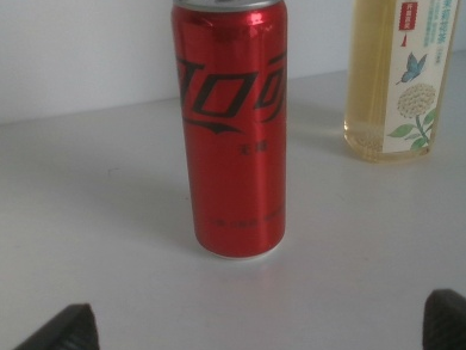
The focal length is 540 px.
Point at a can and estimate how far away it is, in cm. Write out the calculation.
Location: (230, 115)
Edge pixels: (182, 120), (285, 120)
Apparent span = 285 - 182 = 103 px
True span: about 5.3 cm
Depth = focal length * true span / apparent span = 540 * 5.3 / 103 = 27.8 cm
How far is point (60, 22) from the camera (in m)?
0.482
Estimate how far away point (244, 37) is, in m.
0.240
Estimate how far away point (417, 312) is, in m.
0.285
